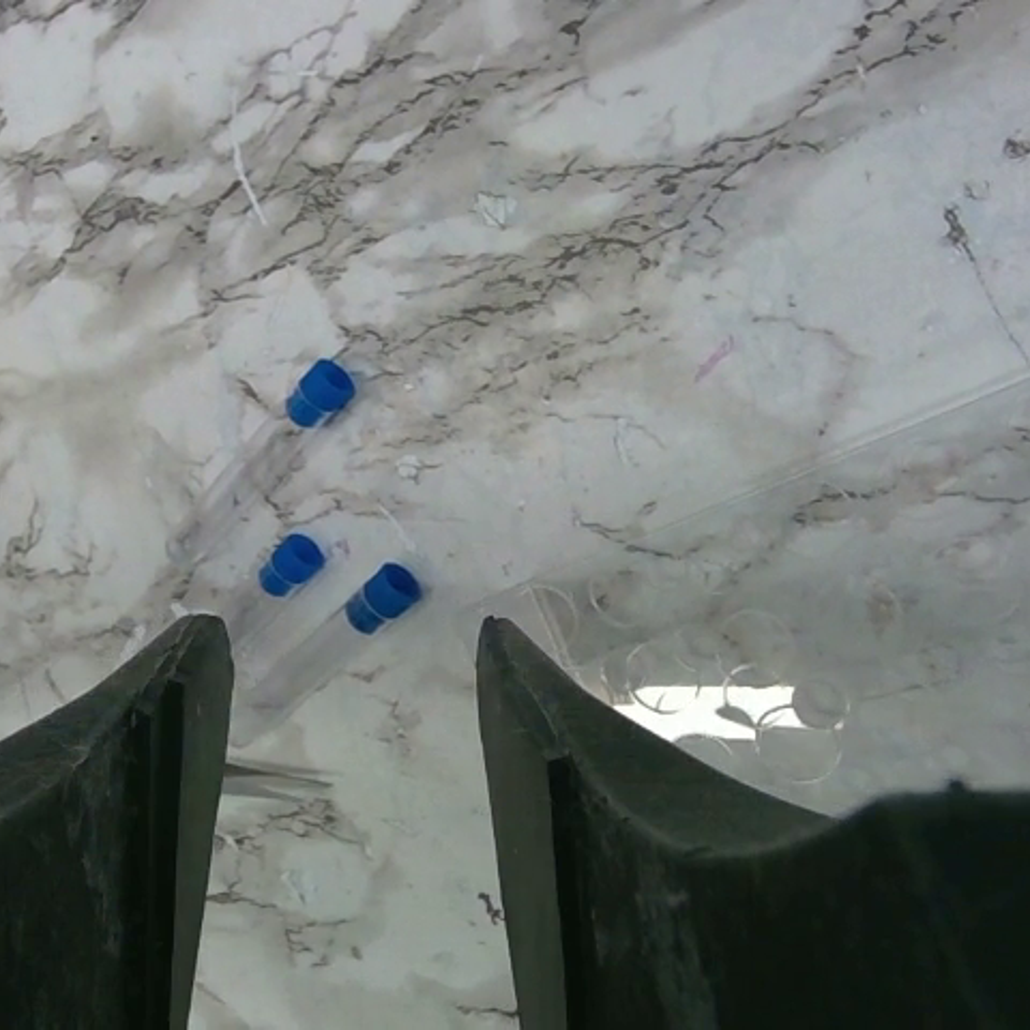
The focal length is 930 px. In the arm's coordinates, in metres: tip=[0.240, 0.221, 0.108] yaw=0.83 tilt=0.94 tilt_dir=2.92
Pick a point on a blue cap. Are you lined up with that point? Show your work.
Blue cap: pixel (322, 391)
Spot straight below the gripper: (581, 567)
Gap right in the picture ~ -0.067 m
Gap up in the picture ~ 0.044 m
Picture right, in the arm's axes = (cos(yaw), sin(yaw)) = (cos(0.83), sin(0.83)) = (0.675, 0.738)
Picture up, in the arm's axes = (-sin(yaw), cos(yaw)) = (-0.738, 0.675)
Move = gap right * picture right + gap up * picture up = -0.067 * (0.675, 0.738) + 0.044 * (-0.738, 0.675) = (-0.078, -0.020) m
Target = tip + move = (0.240, 0.221) + (-0.078, -0.020) = (0.162, 0.201) m
Distance to move = sqrt((-0.078)**2 + (-0.020)**2) = 0.081 m
Lined up (within 0.02 m)? 0.081 >= 0.02, so no
